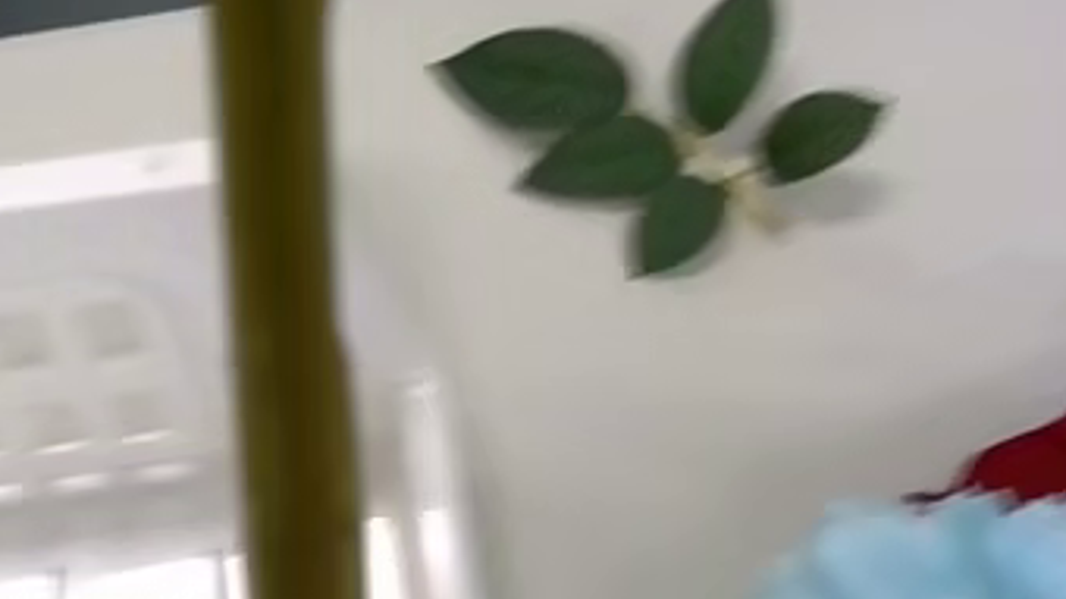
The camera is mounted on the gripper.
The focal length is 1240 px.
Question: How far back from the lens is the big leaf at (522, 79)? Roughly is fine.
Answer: 45 centimeters.

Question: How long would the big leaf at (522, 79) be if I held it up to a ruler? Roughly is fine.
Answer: 6 centimeters.

